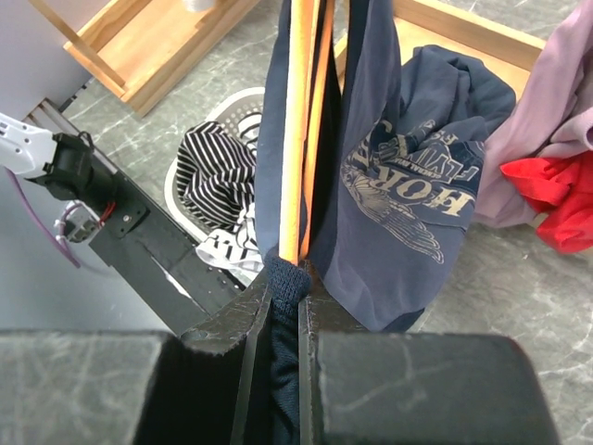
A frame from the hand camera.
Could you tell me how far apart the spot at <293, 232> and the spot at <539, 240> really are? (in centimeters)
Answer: 50.2 cm
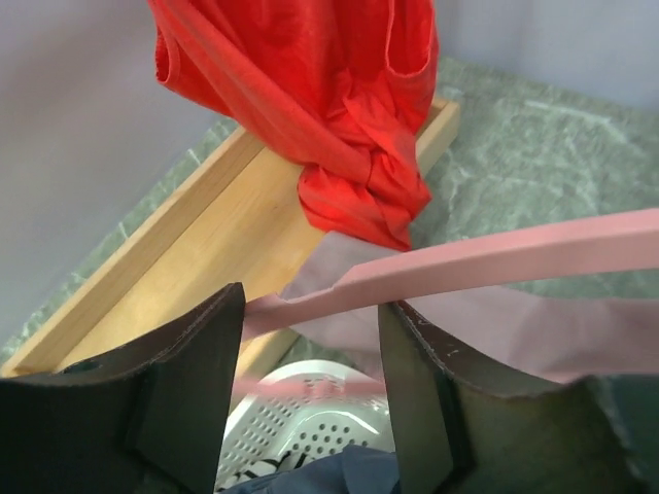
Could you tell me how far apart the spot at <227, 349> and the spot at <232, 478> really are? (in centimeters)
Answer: 29.8 cm
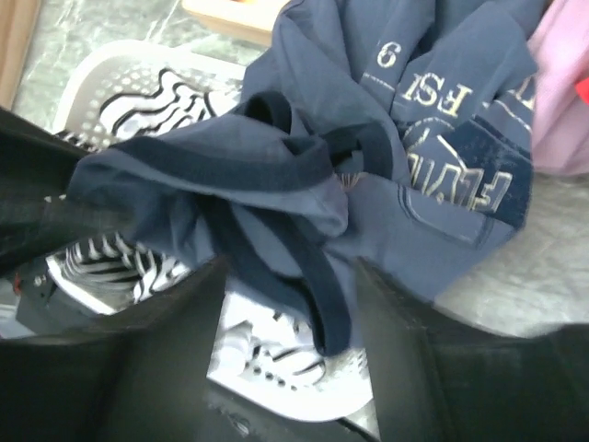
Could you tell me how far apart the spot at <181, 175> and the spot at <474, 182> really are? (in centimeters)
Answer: 15.9 cm
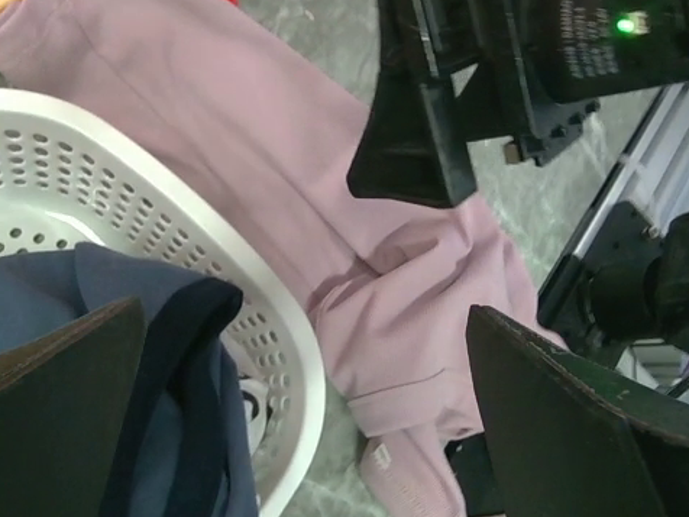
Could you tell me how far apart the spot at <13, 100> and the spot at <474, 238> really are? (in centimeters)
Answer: 28.2 cm
